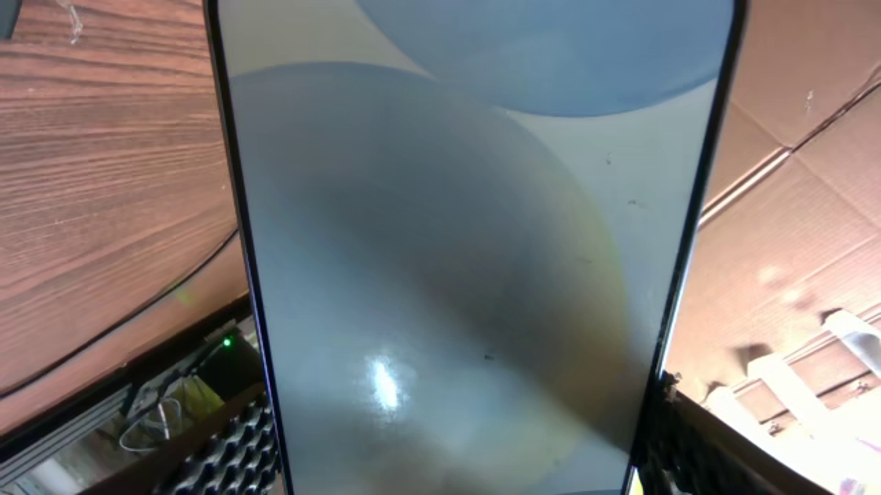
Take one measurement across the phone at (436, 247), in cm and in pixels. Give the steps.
Actual size ≈ 7.5 cm
Opposite edges: (244, 247), (690, 247)
Size in pixels = 690 - 244 = 446 px
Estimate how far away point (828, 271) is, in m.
0.749
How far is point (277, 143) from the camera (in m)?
0.069
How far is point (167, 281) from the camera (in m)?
0.368
